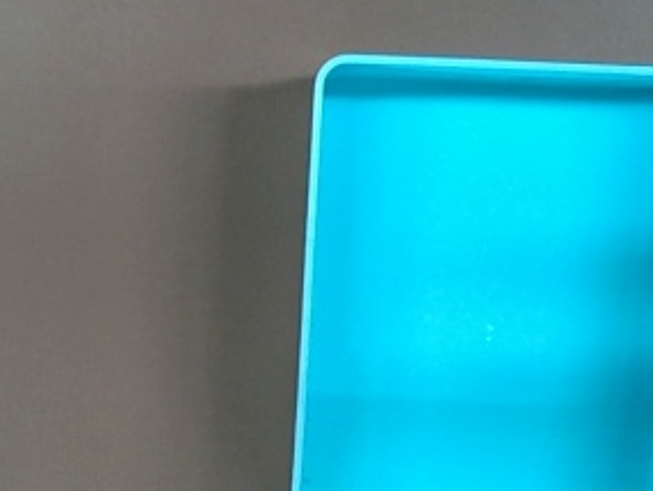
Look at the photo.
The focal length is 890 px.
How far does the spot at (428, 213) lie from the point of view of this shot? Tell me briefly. Its depth is about 53.1 cm.
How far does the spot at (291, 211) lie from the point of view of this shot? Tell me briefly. Its depth is about 52.2 cm.
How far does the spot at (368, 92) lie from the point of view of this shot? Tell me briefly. Its depth is about 51.1 cm.
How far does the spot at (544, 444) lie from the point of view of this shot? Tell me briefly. Its depth is about 56.9 cm.
